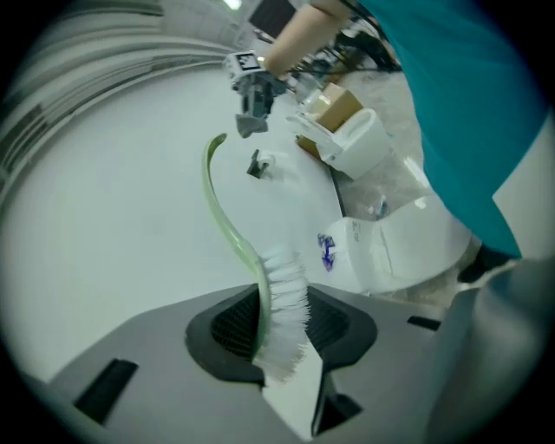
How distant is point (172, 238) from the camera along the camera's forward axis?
1.438 feet

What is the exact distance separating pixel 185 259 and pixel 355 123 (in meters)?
1.71

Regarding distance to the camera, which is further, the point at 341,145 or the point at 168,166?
the point at 341,145

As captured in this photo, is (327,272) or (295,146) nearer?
(327,272)

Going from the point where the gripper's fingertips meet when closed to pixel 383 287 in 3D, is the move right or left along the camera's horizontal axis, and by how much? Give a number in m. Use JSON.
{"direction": "right", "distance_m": 0.522}

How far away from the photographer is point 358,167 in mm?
1203

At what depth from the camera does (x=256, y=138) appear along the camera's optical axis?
3.421 ft

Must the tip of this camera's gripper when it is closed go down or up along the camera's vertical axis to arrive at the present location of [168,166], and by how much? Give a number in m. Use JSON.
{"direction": "up", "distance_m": 0.329}

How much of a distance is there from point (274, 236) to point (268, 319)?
63.5 cm

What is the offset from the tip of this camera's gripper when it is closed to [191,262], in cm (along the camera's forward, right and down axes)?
(33.9, -34.5, 11.1)

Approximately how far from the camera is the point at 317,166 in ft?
4.80

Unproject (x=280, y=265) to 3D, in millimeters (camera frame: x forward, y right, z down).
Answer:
(108, 3, 39)

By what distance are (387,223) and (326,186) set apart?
857 millimetres

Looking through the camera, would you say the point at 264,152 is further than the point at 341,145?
No

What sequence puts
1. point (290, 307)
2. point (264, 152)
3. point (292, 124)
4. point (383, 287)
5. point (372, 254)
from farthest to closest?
point (292, 124) → point (264, 152) → point (372, 254) → point (383, 287) → point (290, 307)

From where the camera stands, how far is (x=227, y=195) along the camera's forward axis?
667mm

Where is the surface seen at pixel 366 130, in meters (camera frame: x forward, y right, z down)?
(0.878, 0.777, -0.786)

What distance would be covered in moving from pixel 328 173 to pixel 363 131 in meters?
0.69

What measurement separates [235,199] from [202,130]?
2.033ft

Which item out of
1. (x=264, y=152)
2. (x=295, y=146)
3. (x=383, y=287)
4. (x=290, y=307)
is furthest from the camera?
(x=295, y=146)

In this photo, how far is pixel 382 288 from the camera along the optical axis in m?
0.50

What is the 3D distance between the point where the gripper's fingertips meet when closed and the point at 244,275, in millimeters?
501

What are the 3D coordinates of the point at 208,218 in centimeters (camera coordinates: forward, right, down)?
(56.1, -31.4, -1.1)

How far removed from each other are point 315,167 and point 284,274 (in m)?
1.50

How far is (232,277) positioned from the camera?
51.7cm

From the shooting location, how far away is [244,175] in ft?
2.58

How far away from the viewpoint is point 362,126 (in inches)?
37.79
